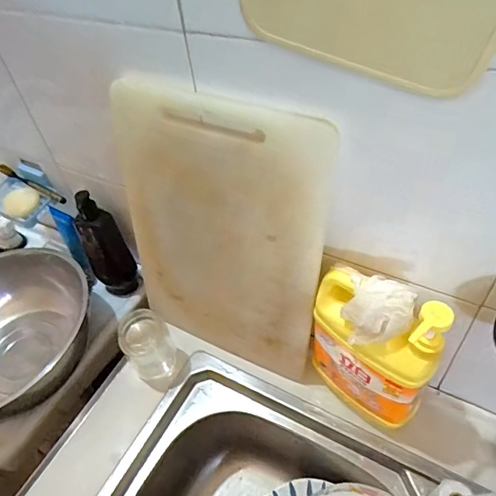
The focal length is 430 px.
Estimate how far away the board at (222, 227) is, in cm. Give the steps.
Opposite edges: (123, 76), (297, 378)
True size ≈ 45.1 cm
Size in the image = √((297 − 123)² + (378 − 76)²) = 349 px
Distance = focal length × true size / size in the image = 430 × 45.1 / 349 = 55.6 cm
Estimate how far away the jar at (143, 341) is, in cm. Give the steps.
Opposite edges: (129, 312), (173, 378)
True size ≈ 12.1 cm
Size in the image = √((173 − 129)² + (378 − 312)²) = 79 px
Distance = focal length × true size / size in the image = 430 × 12.1 / 79 = 65.9 cm
